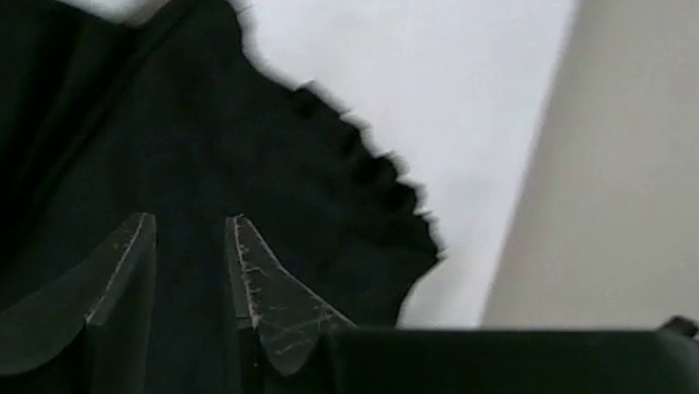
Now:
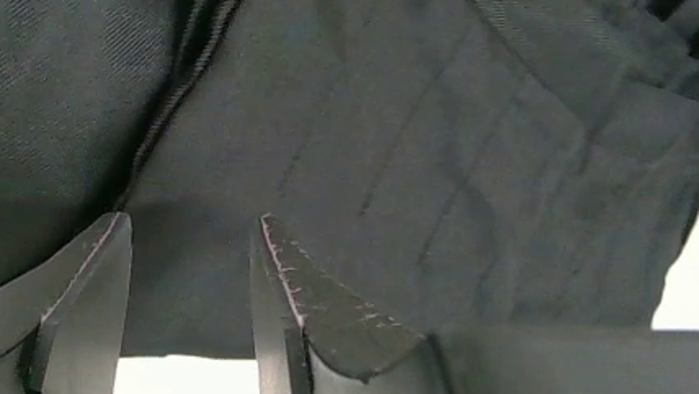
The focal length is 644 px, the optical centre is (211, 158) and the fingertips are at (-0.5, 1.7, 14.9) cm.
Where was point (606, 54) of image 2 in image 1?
[327, 214]
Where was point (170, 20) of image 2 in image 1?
out of view
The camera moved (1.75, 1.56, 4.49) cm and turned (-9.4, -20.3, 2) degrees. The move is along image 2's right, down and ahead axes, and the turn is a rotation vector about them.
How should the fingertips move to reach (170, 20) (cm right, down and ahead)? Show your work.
Same point in image 1: out of view, so can't triangulate
Depth ~ 17.9 cm
Right of the camera = (x - centre x) * depth / focal length = (170 - 211) * 17.9 / 644 = -1.1 cm
Down from the camera = (y - centre y) * depth / focal length = (20 - 158) * 17.9 / 644 = -3.8 cm
Offset = (right, down, depth) - fingertips = (-1.1, -3.8, 17.9) - (-0.5, 1.7, 14.9) = (-0.6, -5.5, 3.0) cm
Is that point where the fingertips would close? no
